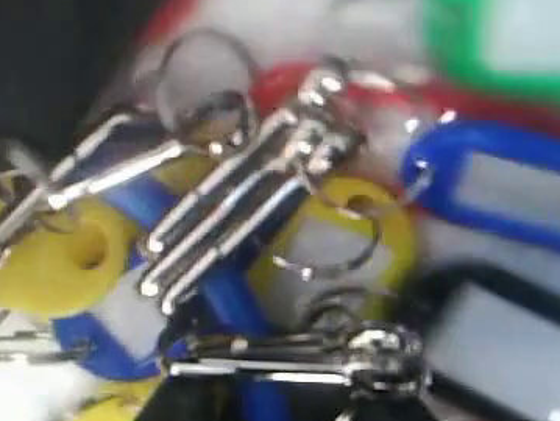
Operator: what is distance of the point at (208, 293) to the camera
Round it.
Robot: 12 centimetres.
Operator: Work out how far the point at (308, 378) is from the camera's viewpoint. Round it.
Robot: 11 centimetres.
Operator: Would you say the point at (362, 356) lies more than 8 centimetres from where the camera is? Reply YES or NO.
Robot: YES.
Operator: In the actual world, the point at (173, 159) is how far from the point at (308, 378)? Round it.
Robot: 4 centimetres.
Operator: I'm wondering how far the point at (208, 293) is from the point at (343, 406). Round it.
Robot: 3 centimetres.
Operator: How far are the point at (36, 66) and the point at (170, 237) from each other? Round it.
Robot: 3 centimetres.
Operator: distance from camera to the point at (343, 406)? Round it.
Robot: 11 centimetres.
